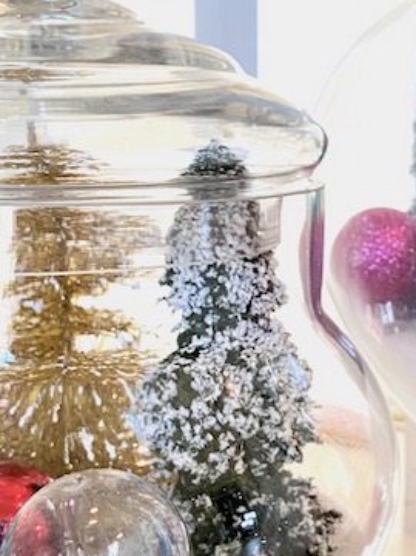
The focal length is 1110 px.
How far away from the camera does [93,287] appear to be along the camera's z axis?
1.19 feet

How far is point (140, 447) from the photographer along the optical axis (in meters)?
0.33

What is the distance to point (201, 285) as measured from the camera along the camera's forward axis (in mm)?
338

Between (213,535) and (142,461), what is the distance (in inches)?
1.2

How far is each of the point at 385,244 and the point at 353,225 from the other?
0.03 metres

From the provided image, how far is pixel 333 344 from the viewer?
389mm

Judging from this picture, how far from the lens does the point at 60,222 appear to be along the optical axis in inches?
13.9

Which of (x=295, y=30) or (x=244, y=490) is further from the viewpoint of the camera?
(x=295, y=30)

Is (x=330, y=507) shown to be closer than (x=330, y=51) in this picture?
Yes

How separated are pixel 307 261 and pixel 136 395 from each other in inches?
3.7

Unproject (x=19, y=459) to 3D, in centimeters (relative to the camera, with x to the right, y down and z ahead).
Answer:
(-6, 5, 34)

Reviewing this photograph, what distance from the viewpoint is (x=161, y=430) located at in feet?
1.07

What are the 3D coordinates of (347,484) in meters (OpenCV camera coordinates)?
(0.05, 0.07, 0.37)

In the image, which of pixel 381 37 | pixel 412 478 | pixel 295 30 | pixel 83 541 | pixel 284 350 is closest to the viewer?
pixel 83 541

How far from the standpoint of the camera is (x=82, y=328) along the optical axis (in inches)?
14.3

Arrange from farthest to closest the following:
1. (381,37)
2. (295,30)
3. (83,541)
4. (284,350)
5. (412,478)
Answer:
1. (295,30)
2. (412,478)
3. (381,37)
4. (284,350)
5. (83,541)

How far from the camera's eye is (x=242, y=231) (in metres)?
0.35

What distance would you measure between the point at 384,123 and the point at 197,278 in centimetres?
16

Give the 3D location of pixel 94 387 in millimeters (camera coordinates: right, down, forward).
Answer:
(-34, 33, 343)

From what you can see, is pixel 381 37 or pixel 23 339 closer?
pixel 23 339

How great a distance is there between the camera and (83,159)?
34cm

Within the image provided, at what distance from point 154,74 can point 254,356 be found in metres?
0.09

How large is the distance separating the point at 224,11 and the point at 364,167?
272 millimetres
